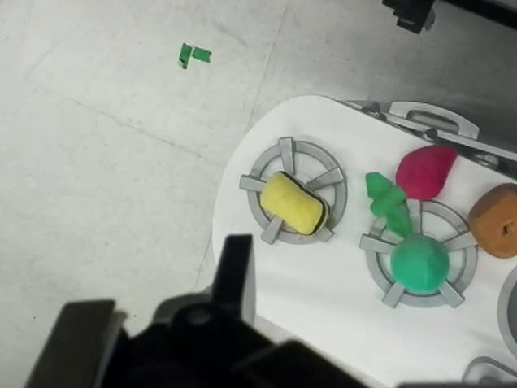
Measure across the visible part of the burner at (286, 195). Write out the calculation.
Physical span ≈ 13.7 cm
Edges: (251, 211), (343, 172)
Span in pixels = √((343 - 251)² + (211 - 172)²) = 100 px
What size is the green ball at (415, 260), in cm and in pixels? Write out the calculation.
Physical span ≈ 6.8 cm
Edges: (397, 246), (443, 281)
Span in pixels = √((443 - 397)² + (281 - 246)²) = 58 px
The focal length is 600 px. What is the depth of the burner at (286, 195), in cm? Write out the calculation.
Distance from the camera = focal length · physical span / span in pixels = 600 · 13.7 / 100 = 82.2 cm
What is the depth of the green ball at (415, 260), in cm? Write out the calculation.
Distance from the camera = focal length · physical span / span in pixels = 600 · 6.8 / 58 = 70.3 cm
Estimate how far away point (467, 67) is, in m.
1.168
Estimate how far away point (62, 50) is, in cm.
145.5
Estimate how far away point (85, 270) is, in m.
1.533
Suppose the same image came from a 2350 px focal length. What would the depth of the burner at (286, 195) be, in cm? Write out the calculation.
Distance from the camera = focal length · physical span / span in pixels = 2350 · 13.7 / 100 = 321.9 cm
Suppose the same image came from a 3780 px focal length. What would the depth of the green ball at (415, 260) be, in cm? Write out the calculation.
Distance from the camera = focal length · physical span / span in pixels = 3780 · 6.8 / 58 = 443.2 cm
